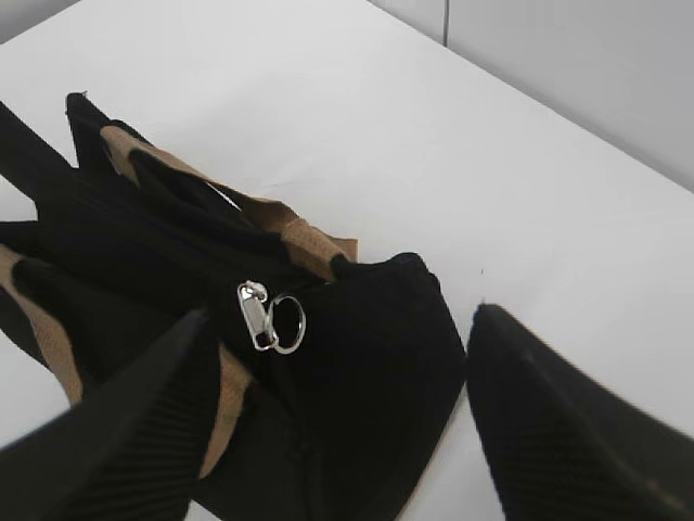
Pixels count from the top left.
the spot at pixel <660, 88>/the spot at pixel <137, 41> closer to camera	The spot at pixel <660, 88>.
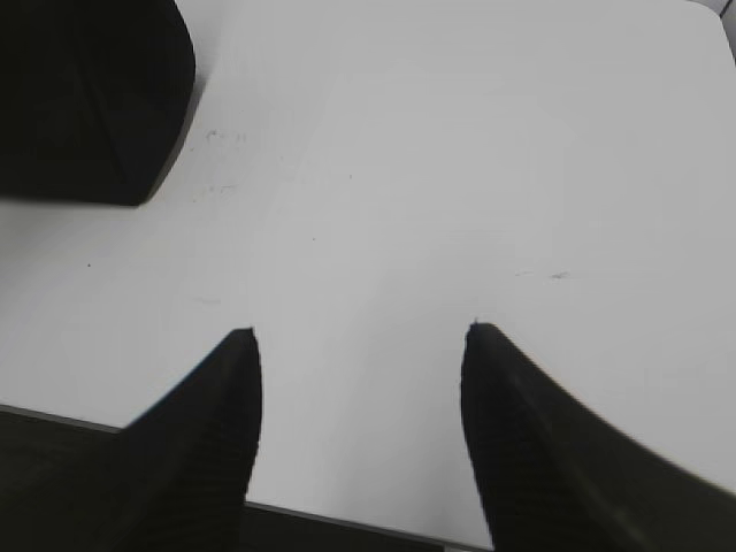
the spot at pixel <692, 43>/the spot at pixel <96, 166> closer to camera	The spot at pixel <96, 166>.
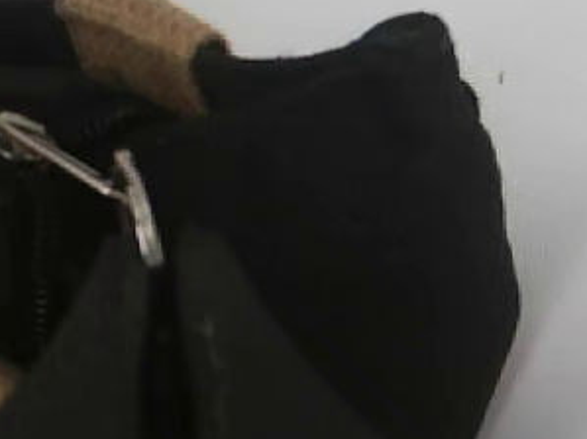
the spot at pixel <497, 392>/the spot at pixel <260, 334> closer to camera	The spot at pixel <260, 334>.
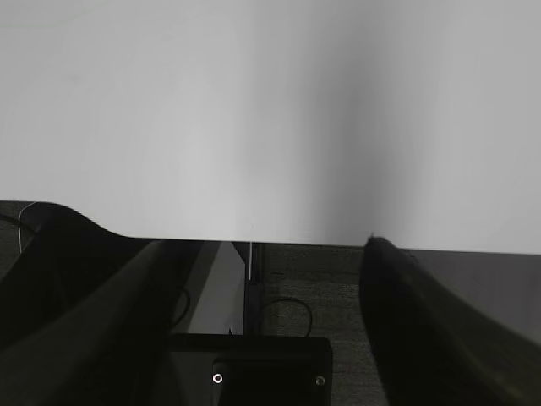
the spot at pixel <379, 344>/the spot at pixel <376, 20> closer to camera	The spot at pixel <379, 344>.
